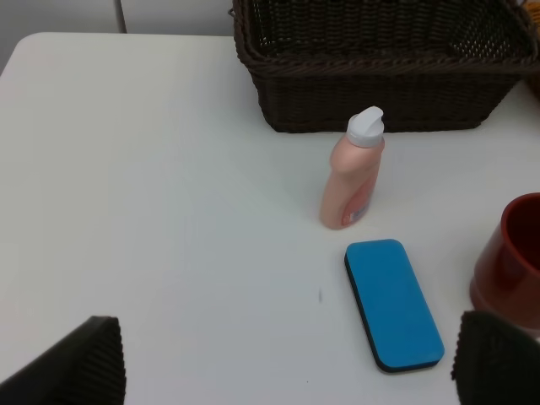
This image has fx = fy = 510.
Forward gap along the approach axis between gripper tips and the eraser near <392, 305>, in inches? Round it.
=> That'd be 10 in.
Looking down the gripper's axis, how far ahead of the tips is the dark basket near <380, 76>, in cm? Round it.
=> About 39 cm, forward only.
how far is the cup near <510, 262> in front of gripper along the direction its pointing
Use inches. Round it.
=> 9 in ahead.
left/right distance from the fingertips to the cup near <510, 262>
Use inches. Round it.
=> Close to 6 in to the right.
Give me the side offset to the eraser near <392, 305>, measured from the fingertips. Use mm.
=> Best guess: 93 mm to the right.
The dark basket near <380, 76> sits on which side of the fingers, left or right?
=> For the dark basket near <380, 76>, it's right.
